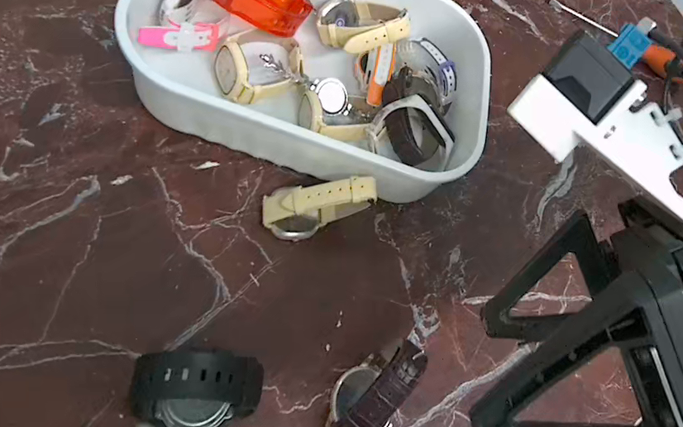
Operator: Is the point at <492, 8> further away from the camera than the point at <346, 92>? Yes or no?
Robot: Yes.
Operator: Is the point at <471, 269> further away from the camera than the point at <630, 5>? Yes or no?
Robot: No.
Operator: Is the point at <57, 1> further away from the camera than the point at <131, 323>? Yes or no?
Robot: Yes.
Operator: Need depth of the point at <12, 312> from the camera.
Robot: 33.8 centimeters.
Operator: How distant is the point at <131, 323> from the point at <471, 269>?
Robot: 22.6 centimeters.
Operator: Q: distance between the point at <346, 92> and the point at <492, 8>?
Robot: 22.3 centimeters.
